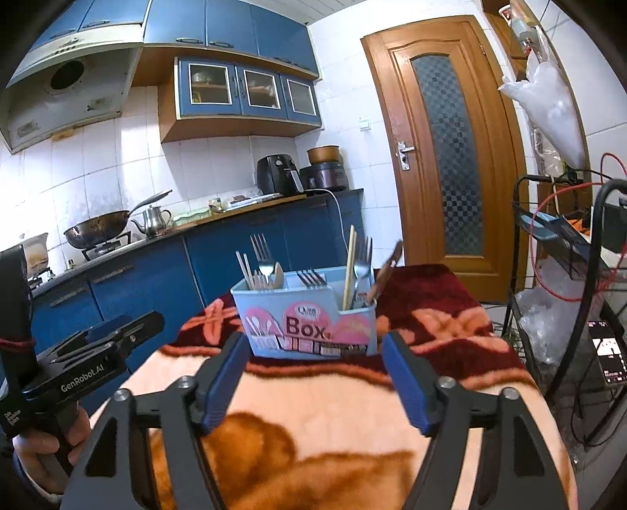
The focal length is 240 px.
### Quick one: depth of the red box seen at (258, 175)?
This photo doesn't show any red box.

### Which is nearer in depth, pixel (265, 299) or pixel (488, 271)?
Pixel (265, 299).

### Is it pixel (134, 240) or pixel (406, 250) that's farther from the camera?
It would be pixel (406, 250).

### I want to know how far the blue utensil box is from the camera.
It's about 0.294 m away.

